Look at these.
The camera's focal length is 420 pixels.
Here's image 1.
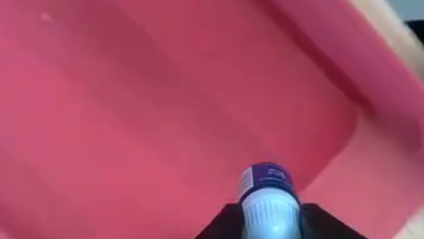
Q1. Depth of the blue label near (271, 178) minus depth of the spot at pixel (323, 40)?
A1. -0.078 metres.

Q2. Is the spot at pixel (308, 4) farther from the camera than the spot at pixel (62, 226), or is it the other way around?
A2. The spot at pixel (62, 226).

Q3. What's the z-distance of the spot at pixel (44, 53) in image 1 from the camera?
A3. 0.199 metres.

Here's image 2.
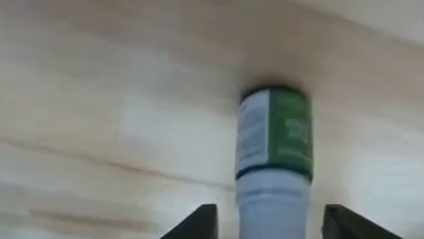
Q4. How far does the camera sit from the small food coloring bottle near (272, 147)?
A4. 0.094 metres.

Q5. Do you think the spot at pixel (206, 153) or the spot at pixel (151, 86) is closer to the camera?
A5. The spot at pixel (151, 86).

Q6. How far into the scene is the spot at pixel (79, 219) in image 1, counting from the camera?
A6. 0.213 metres.

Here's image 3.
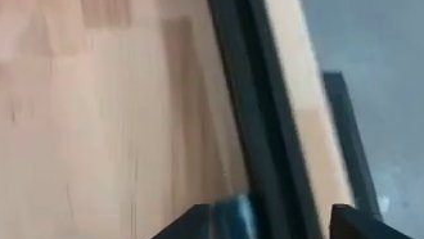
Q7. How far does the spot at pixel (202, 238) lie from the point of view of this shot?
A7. 0.086 metres.

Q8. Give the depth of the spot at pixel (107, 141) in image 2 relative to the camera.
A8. 0.139 metres.

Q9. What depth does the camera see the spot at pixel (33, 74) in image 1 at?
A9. 0.200 metres.

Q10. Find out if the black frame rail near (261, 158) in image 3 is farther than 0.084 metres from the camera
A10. Yes.

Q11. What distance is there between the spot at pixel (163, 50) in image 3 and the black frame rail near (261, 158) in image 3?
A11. 0.063 metres.

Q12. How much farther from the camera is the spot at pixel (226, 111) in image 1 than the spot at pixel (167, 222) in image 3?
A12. 0.051 metres.

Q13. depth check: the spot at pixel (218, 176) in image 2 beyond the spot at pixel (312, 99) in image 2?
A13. Yes.

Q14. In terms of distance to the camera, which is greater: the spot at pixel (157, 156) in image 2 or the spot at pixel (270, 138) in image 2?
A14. The spot at pixel (157, 156) in image 2.

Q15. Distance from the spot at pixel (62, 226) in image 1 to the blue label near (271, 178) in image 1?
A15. 0.138 metres.

